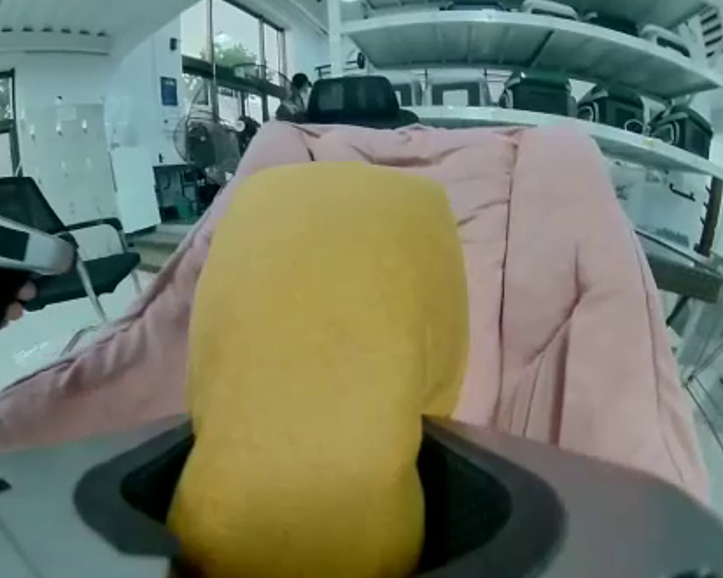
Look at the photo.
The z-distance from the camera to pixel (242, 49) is 4.39 metres.
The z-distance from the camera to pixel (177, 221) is 2.96 metres.
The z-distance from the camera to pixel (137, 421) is 0.20 metres.
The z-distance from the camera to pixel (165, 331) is 0.27 metres.
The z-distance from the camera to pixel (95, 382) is 0.18 metres.
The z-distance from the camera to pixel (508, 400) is 0.33 metres.
